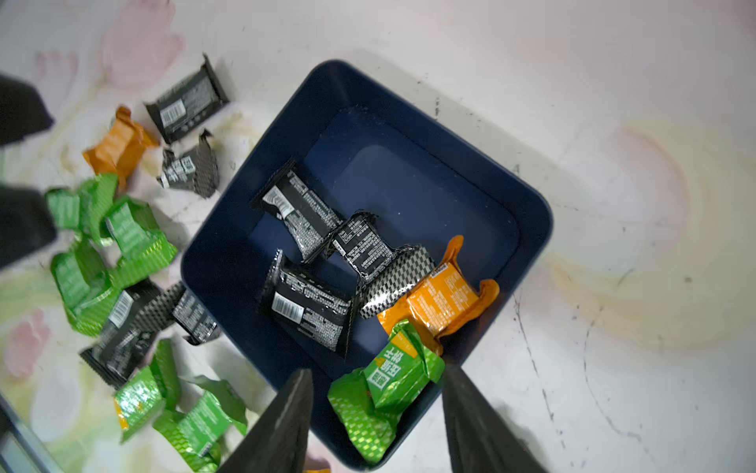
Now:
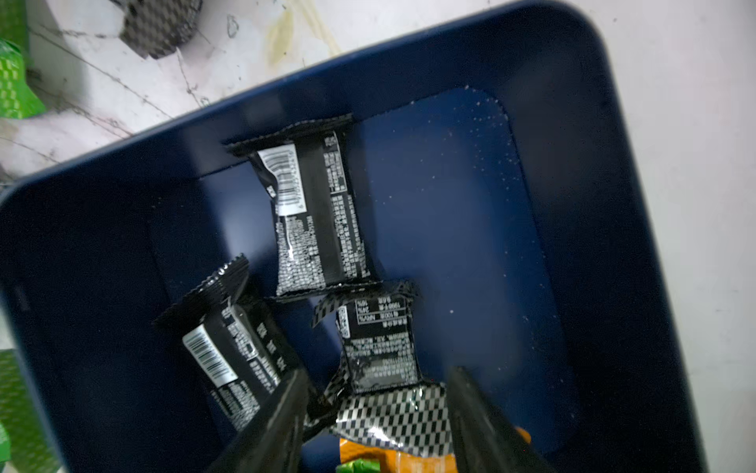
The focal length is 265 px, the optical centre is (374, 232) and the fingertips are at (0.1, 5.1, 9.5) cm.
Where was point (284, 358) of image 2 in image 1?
[322, 285]
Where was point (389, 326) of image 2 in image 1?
[360, 234]
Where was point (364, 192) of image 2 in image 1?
[320, 188]
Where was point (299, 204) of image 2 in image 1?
[289, 207]
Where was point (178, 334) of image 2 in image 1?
[269, 310]
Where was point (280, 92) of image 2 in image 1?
[256, 166]
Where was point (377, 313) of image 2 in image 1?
[351, 232]
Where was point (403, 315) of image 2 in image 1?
[364, 224]
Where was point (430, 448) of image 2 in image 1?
[418, 281]
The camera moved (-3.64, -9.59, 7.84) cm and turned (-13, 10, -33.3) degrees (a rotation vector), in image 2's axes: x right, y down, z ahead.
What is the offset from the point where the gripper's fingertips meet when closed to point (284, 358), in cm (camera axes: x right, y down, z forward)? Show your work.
Same point in image 1: (322, 285)
Lens distortion: small
Corrected for the turn = (322, 285) rotated by (13, -10, 33.3) degrees = (270, 176)
Parallax in y = 176 - 358 = -182 px
Pixels from centre = 176 - 232 = -56 px
Depth = (focal length × move down - pixels from centre × move ahead) / parallax = (265 × (-9.59) - (-56) × 7.84) / (-182) = (-2541.35 - (-439.04)) / (-182) = -2102.31 / (-182) = 11.6 cm
Right of the camera ≈ -3.9 cm
Down from the camera ≈ 5.1 cm
Offset = (right, down, depth) - fingertips = (-3.9, 5.1, 11.6) - (0.1, 5.1, 9.5) = (-4.0, 0.0, 2.1) cm
Between the fingers? no
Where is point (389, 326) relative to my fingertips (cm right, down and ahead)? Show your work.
Same point in image 1: (360, 234)
Lens distortion: small
Corrected for the turn = (360, 234) rotated by (13, -10, 33.3) degrees = (333, 153)
Parallax in y = 153 - 326 = -173 px
Pixels from centre = 153 - 232 = -79 px
Depth = (focal length × move down - pixels from centre × move ahead) / parallax = (265 × (-9.59) - (-79) × 7.84) / (-173) = (-2541.35 - (-619.36)) / (-173) = -1921.99 / (-173) = 11.1 cm
Right of the camera ≈ 0.6 cm
Down from the camera ≈ 3.7 cm
Offset = (right, down, depth) - fingertips = (0.6, 3.7, 11.1) - (0.1, 5.1, 9.5) = (0.5, -1.4, 1.6) cm
Between the fingers? no
